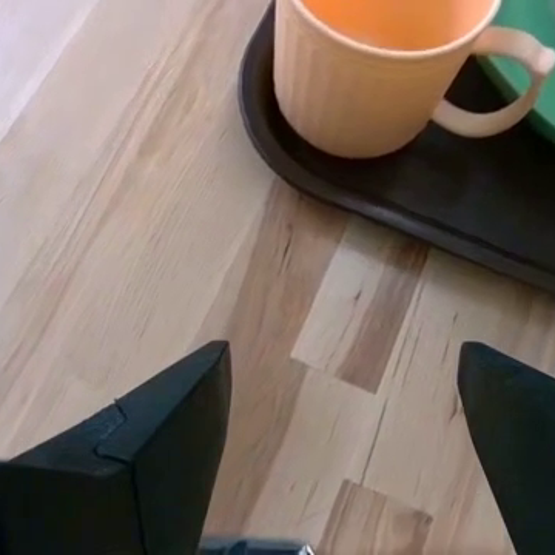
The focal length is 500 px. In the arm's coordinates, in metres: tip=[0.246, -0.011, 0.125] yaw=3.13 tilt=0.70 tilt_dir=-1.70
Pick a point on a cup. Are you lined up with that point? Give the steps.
Cup: at (370, 54)
Where the gripper would land if it went straight down: (303, 416)
Error right in the picture: about 0.015 m
Error up in the picture: about 0.116 m
Picture right, in the arm's axes = (cos(yaw), sin(yaw)) = (cos(3.13), sin(3.13)) = (-1.000, 0.012)
Picture up, in the arm's axes = (-sin(yaw), cos(yaw)) = (-0.012, -1.000)
Move = error right * picture right + error up * picture up = 0.015 * (-1.000, 0.012) + 0.116 * (-0.012, -1.000) = (-0.016, -0.116) m
Goal = tip + move = (0.246, -0.011) + (-0.016, -0.116) = (0.230, -0.127) m
Distance to move = sqrt((-0.016)^2 + (-0.116)^2) = 0.117 m
Lined up (within 0.02 m)? 0.117 >= 0.02, so no
